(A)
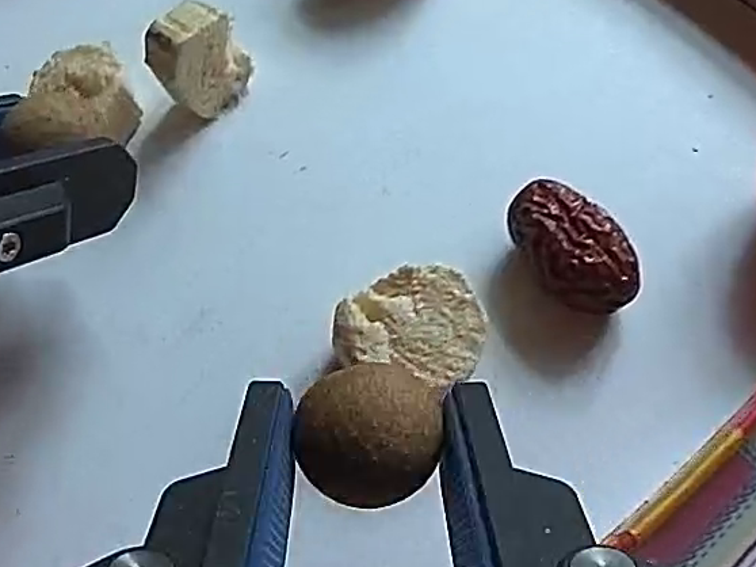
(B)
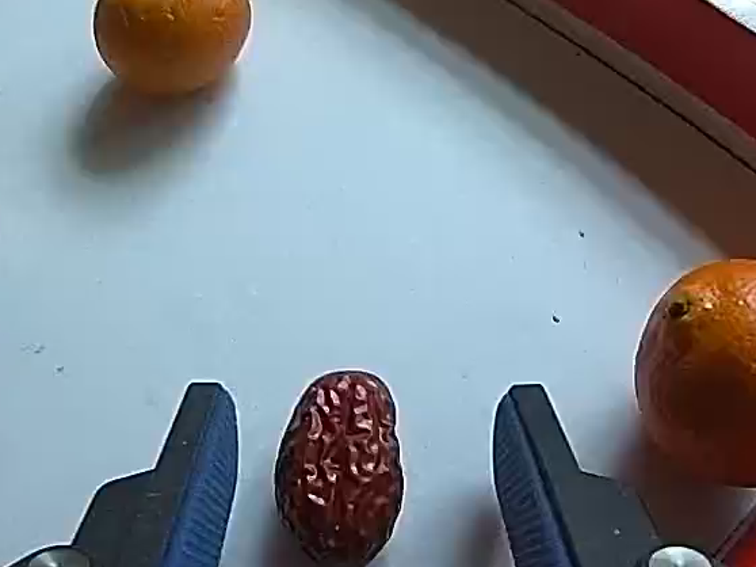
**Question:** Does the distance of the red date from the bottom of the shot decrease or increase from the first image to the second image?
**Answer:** Decrease

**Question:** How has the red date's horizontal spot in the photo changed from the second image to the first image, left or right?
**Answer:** Right

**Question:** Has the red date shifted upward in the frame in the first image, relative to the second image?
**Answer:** Yes

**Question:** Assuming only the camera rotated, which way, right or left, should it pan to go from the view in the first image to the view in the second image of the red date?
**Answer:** Right

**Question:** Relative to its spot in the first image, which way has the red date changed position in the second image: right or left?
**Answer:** Left

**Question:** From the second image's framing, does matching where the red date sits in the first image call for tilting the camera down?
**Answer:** Yes

